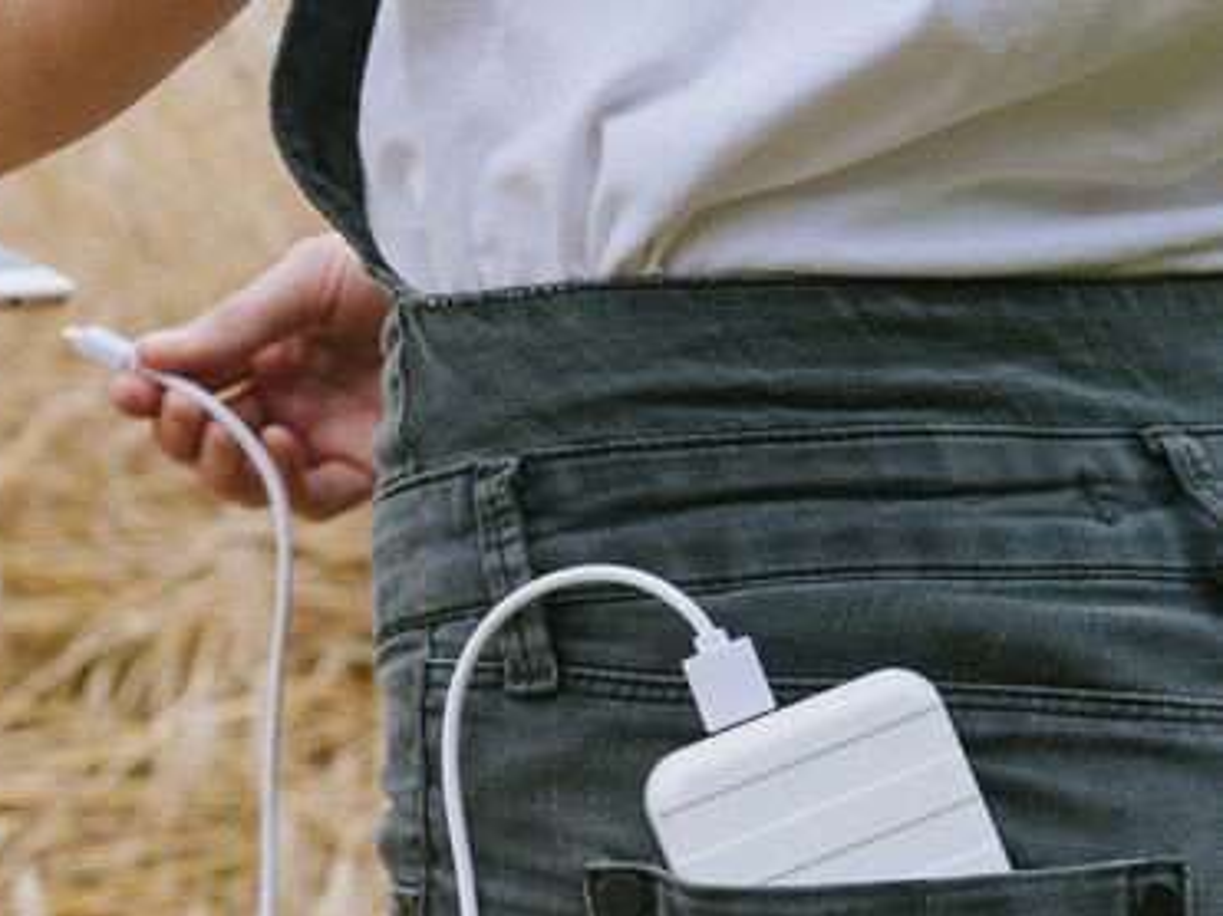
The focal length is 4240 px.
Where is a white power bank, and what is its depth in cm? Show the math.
Location: (829, 795)
Opposite edges: (651, 812), (977, 782)
Size in the image = √((977 − 651)² + (812 − 782)²) = 327 px
Real size ≈ 7.7 cm
Distance = focal length × real size / size in the image = 4240 × 7.7 / 327 = 99.8 cm
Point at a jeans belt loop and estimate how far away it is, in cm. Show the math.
Location: (509, 578)
Opposite edges: (492, 469), (535, 693)
Size in the image = √((535 − 492)² + (693 − 469)²) = 228 px
Real size ≈ 5.6 cm
Distance = focal length × real size / size in the image = 4240 × 5.6 / 228 = 104.1 cm
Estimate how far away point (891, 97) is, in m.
0.990
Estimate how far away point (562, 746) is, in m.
1.028
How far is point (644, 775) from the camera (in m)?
1.019
